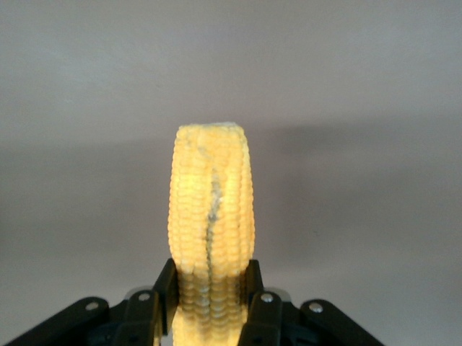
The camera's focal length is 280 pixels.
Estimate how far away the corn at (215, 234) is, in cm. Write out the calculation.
Real size ≈ 4.7 cm
Endpoints: (168, 234), (254, 234)
Apparent size = 254 − 168 = 86 px
Depth = focal length × real size ÷ apparent size = 280 × 4.7 ÷ 86 = 15.3 cm
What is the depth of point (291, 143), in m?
0.28
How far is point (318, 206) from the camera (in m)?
0.31
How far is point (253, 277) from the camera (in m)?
0.13
